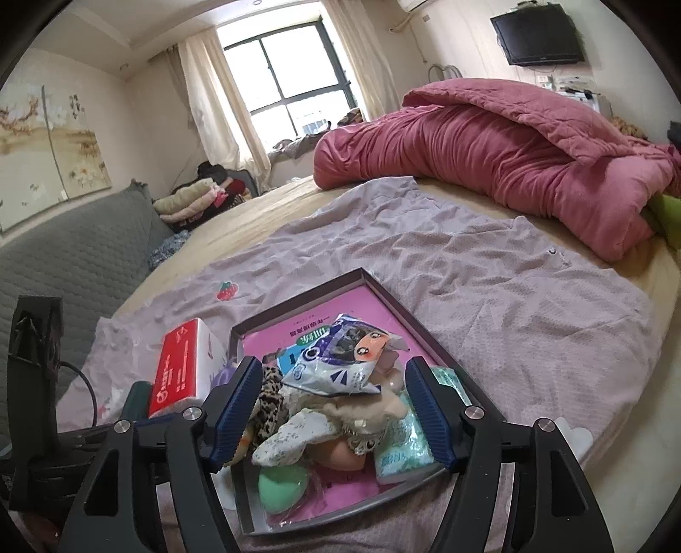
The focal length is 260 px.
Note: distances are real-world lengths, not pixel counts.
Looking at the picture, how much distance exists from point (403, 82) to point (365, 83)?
0.54 metres

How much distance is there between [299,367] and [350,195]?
59.9 centimetres

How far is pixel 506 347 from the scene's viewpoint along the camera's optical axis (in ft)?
0.73

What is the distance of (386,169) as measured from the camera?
0.87 m

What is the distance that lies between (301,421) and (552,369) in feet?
0.78

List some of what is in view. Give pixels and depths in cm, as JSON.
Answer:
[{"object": "leopard-print cloth", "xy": [266, 400], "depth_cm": 20.8}, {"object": "teal tissue pack", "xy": [400, 446], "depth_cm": 16.5}, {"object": "floral cloth", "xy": [294, 433], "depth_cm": 16.6}, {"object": "green sponge", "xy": [282, 485], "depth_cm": 15.8}, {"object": "red tissue pack", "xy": [178, 365], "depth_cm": 25.5}, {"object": "rolled pink duvet", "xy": [489, 149], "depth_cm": 43.4}]

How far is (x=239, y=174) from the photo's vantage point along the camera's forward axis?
7.717ft

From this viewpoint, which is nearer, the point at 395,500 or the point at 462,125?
the point at 395,500

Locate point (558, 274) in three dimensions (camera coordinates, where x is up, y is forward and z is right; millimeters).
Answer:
(23, 259, 299)

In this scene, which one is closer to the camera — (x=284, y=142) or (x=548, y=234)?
(x=548, y=234)

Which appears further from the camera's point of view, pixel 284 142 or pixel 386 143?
pixel 284 142

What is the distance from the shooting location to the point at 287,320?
390mm

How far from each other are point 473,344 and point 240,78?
387.7cm

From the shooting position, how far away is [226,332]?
427mm

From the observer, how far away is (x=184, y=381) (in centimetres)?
22.7

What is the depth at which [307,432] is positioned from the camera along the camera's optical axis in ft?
0.54

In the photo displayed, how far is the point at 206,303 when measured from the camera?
0.56 m

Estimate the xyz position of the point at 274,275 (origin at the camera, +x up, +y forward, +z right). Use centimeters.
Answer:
(3.3, 55.1, -13.2)
